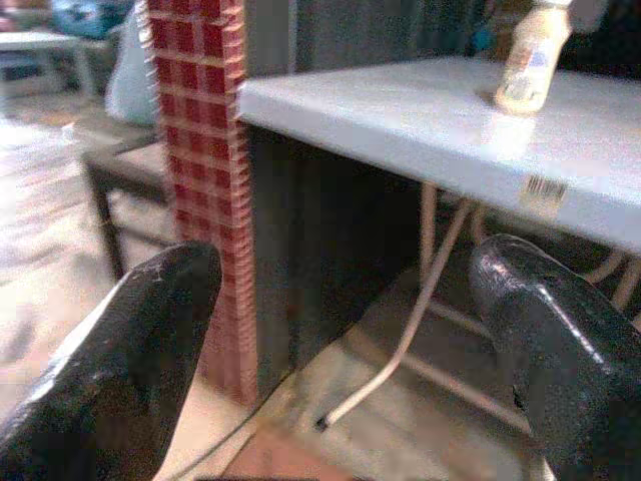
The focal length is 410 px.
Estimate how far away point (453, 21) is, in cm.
97.7
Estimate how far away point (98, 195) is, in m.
1.043
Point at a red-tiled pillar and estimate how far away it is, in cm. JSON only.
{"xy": [198, 34], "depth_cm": 49.1}
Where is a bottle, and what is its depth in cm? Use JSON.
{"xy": [542, 34], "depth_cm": 43.3}
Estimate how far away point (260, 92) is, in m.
0.464
